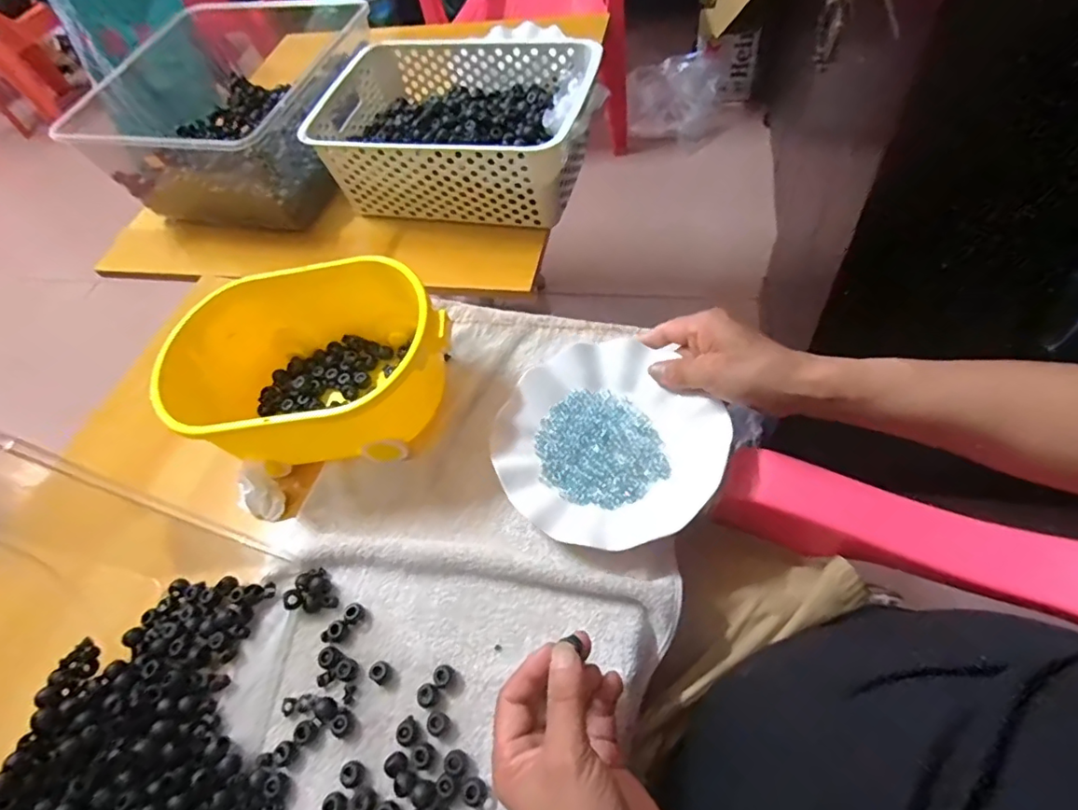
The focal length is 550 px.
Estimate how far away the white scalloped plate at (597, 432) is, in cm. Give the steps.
Edge pixels: (490, 439), (733, 439)
Physical span ≈ 19.9 cm
Span in pixels = 733 - 490 = 243 px
Depth = focal length × physical span / span in pixels = 550 × 19.9 / 243 = 45.0 cm
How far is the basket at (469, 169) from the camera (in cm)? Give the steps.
Edge pixels: (301, 124), (587, 146)
Physical span ≈ 34.3 cm
Span in pixels = √((587 - 301)² + (146 - 124)²) = 287 px
Depth = focal length × physical span / span in pixels = 550 × 34.3 / 287 = 65.7 cm
